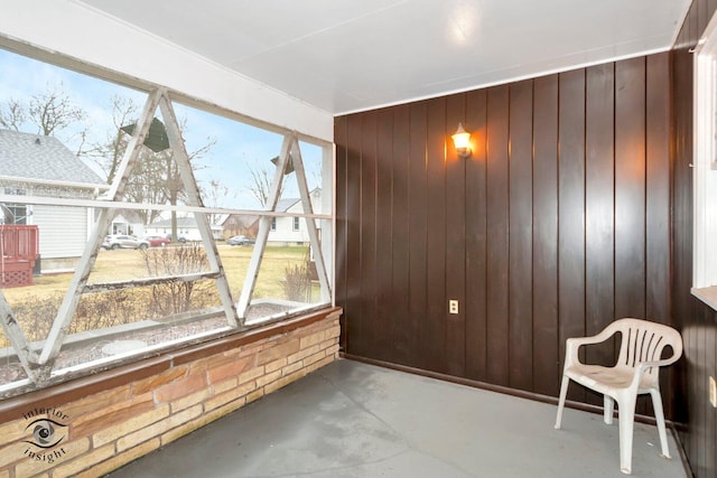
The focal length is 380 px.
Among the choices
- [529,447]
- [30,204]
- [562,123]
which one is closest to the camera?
[30,204]

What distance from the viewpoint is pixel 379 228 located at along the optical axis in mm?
3744

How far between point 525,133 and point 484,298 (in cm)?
137

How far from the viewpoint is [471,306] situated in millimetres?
3273

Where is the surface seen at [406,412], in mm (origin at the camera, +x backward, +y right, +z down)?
(-2836, 354, 1290)

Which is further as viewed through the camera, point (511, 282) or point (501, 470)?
point (511, 282)

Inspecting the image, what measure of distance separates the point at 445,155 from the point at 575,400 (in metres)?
2.20

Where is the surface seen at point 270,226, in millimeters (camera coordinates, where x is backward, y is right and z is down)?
(-3355, -773, -108)

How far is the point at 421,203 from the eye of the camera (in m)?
3.51

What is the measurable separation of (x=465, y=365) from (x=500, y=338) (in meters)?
0.40

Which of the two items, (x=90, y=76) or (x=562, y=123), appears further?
(x=562, y=123)

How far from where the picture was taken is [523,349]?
3.05 meters

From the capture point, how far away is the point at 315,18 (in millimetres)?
2230

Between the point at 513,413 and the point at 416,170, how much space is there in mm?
2140

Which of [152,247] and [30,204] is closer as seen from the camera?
[30,204]

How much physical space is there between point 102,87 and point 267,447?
2393mm

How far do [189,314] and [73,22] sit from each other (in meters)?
1.86

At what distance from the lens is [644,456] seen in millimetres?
2273

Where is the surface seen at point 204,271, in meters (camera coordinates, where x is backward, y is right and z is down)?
(-2.82, -1.14, 0.24)

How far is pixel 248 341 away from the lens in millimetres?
2965

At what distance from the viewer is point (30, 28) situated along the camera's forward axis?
189 centimetres

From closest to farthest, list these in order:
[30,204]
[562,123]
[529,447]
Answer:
1. [30,204]
2. [529,447]
3. [562,123]

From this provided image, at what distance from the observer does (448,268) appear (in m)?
3.38
